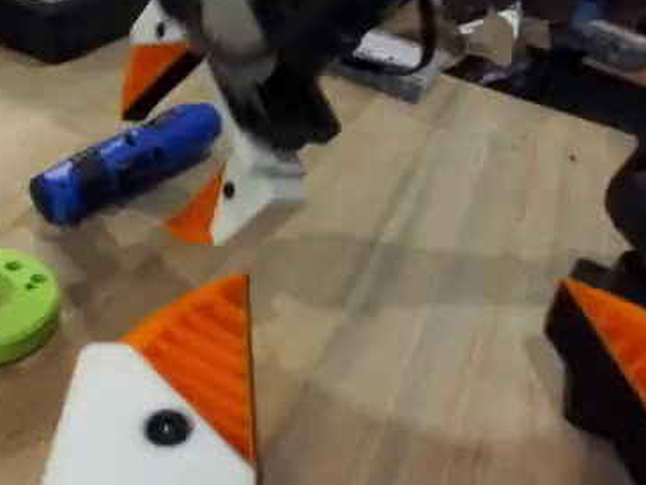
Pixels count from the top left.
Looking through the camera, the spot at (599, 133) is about 878 mm away.
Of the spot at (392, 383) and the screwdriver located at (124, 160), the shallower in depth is the spot at (392, 383).
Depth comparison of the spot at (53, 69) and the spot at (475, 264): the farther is the spot at (53, 69).
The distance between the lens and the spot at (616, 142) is 868 mm.
